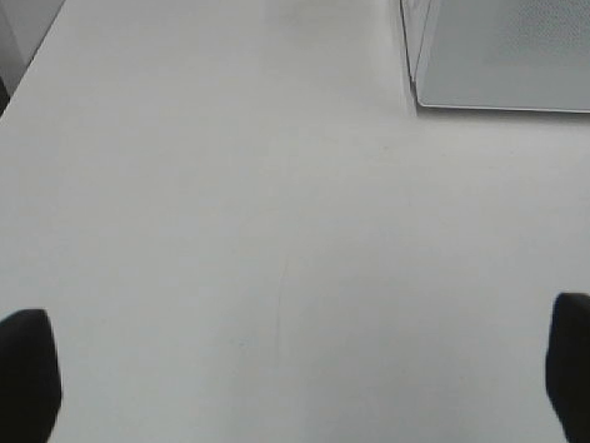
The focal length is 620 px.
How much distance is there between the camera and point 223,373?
37.8 centimetres

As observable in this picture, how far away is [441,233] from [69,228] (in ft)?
0.878

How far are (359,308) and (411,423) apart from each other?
3.06 inches

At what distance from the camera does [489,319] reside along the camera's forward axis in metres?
0.401

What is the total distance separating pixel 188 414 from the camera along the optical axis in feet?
1.191

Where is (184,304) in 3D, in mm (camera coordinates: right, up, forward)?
(-72, -54, 408)

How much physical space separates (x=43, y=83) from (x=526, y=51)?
41.3cm

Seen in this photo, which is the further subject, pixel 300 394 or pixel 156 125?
pixel 156 125

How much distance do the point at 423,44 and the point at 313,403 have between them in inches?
11.26

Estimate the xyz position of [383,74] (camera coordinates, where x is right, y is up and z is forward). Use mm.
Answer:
(81, 135, 559)

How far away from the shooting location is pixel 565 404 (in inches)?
4.61

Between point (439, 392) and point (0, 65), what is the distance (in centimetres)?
48.0

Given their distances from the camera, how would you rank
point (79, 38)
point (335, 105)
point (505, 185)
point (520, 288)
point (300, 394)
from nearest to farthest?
point (300, 394)
point (520, 288)
point (505, 185)
point (335, 105)
point (79, 38)

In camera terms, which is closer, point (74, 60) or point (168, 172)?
point (168, 172)

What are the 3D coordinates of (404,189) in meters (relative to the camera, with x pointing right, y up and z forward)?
(0.084, 0.024, 0.471)

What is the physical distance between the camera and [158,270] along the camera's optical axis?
0.424m

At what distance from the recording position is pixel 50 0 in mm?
610

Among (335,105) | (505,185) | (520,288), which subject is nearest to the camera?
(520,288)

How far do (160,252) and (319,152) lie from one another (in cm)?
15.1

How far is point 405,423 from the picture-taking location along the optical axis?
360mm

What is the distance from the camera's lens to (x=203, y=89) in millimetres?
546

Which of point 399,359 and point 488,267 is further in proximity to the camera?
point 488,267

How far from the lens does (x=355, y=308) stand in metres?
0.406
